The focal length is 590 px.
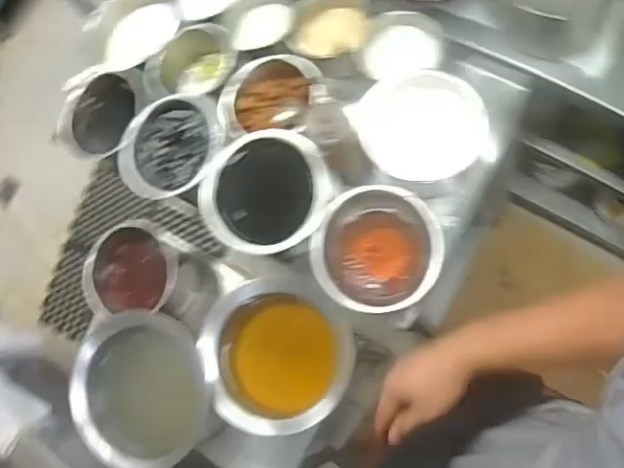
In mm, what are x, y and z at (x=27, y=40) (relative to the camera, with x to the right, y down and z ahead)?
(-1084, -753, 1978)

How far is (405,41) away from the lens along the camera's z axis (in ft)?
2.582

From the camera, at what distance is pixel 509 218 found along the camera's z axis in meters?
1.740

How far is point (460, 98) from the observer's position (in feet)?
2.298

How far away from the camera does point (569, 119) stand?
3.223ft

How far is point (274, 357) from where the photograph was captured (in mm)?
1011

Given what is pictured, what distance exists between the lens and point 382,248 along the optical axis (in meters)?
0.725

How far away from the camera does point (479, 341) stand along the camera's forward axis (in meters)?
0.525

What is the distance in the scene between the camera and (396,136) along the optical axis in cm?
70.6

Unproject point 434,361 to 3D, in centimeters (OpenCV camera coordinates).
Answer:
(11.8, 12.2, 54.7)

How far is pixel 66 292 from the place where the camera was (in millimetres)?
1754

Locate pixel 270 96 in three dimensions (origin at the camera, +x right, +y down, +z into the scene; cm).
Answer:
(-6.1, -20.3, 85.4)
